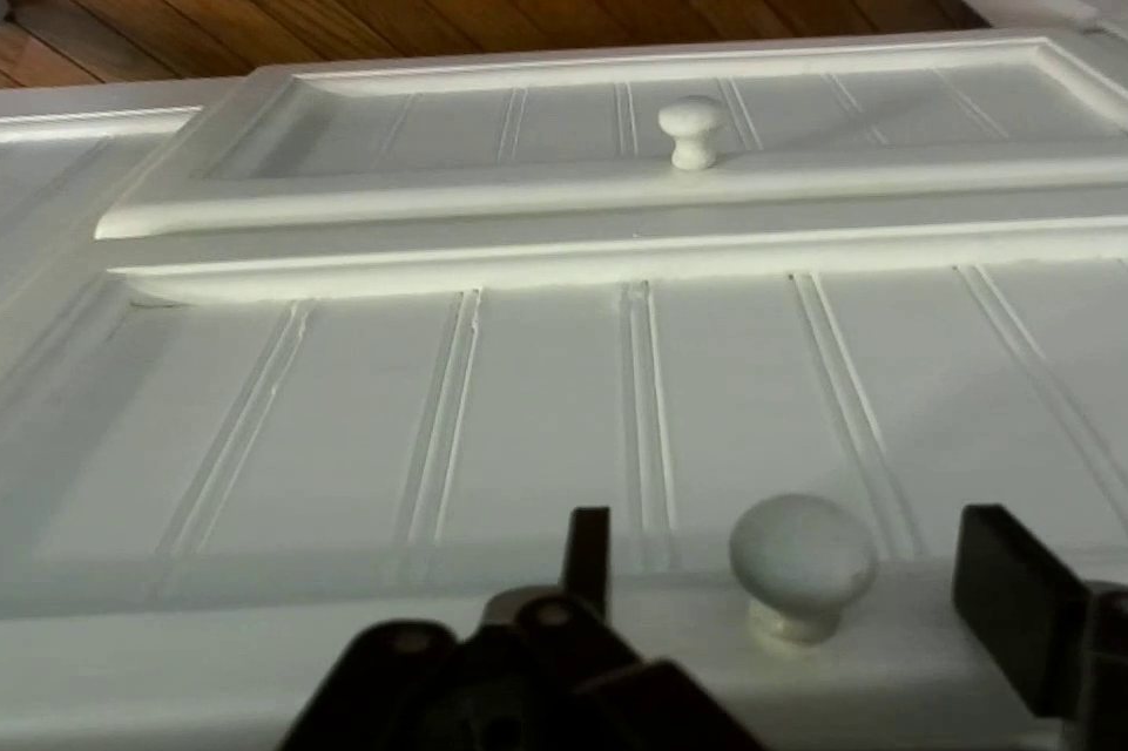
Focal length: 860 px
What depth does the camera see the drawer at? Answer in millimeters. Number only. 245
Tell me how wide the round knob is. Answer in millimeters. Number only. 26
